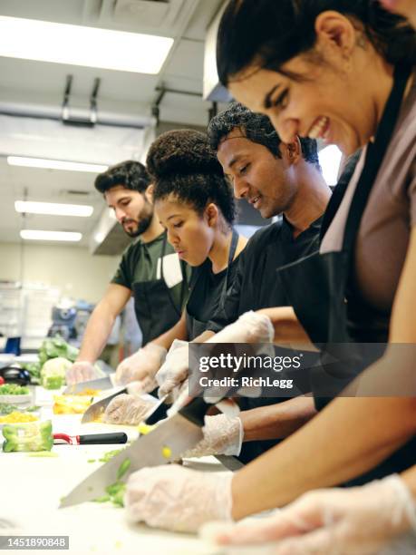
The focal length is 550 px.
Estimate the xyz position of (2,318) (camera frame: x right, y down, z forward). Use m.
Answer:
(-2.76, 0.55, 7.36)

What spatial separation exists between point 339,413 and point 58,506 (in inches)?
21.9

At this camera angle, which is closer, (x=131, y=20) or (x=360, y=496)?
(x=360, y=496)

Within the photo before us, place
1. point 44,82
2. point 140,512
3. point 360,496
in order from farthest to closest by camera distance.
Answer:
point 44,82
point 140,512
point 360,496

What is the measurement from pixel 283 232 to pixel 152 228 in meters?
1.60

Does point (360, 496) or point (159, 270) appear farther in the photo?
point (159, 270)

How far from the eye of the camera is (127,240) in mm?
8320

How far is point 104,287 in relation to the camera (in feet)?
39.5

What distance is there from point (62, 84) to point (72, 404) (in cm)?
304

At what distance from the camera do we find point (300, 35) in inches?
30.2

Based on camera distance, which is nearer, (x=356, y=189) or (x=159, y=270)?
(x=356, y=189)

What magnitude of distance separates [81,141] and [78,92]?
0.45 m

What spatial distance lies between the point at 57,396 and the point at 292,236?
4.05 feet

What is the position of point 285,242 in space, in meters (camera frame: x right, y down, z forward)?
(0.21, -0.09, 1.49)

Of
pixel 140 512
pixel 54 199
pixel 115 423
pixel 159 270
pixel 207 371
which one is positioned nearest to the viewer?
pixel 140 512

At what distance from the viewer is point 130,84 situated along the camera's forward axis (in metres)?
4.23

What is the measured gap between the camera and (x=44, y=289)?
21.4ft

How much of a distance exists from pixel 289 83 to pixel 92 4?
264cm

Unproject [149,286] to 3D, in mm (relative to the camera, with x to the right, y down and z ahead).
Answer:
(-298, 44, 2773)

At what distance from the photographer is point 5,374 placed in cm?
258

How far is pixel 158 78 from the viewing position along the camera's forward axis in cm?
408

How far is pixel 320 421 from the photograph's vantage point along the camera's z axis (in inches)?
27.4

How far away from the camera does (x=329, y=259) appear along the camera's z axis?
0.90 m
